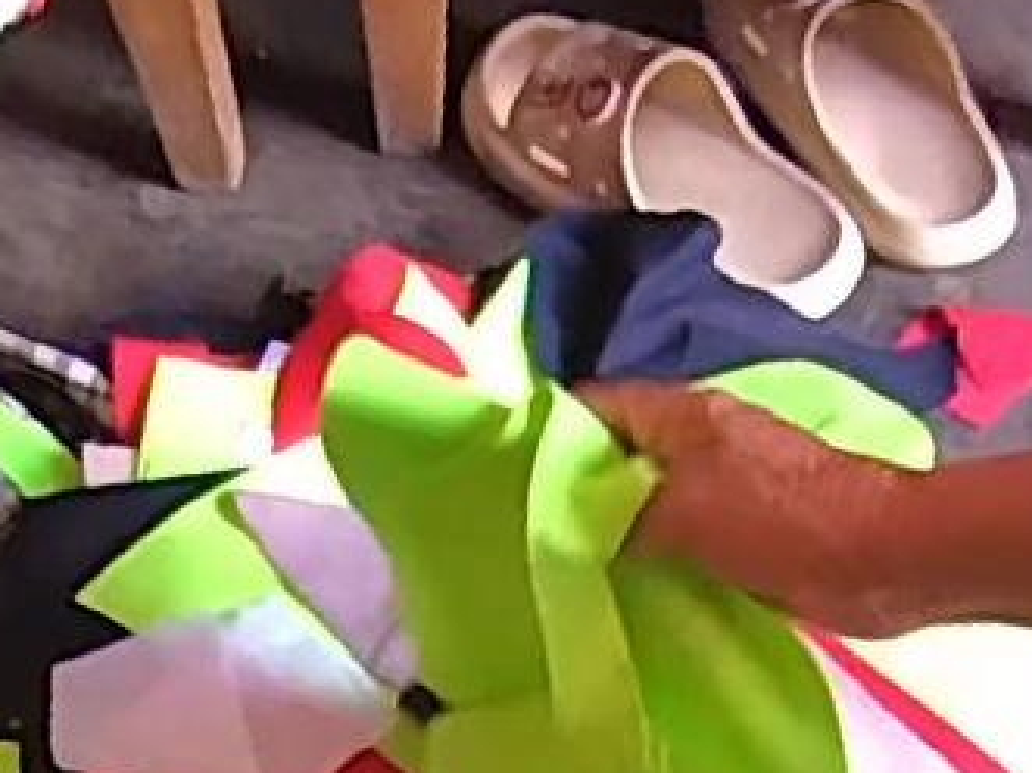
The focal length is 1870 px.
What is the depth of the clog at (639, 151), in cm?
91.9
